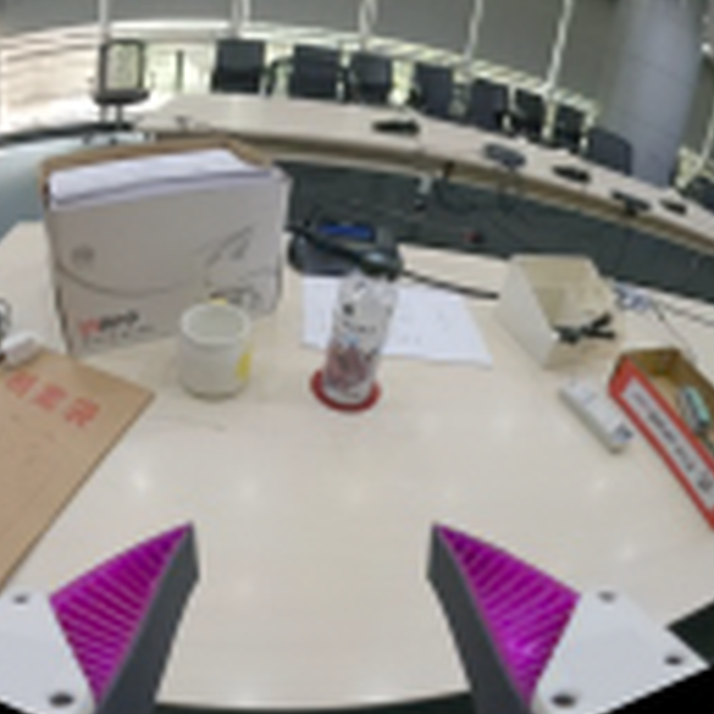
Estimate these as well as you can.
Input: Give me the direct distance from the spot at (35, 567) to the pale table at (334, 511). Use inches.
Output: ~12.2 in
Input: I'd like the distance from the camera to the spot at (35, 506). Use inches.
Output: ~15.4 in
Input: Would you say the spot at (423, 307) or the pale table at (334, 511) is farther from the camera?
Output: The spot at (423, 307)
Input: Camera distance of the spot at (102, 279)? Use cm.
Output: ~53.1 cm
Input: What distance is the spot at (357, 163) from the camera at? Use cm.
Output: ~187.6 cm
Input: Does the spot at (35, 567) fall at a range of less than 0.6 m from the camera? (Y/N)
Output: Y
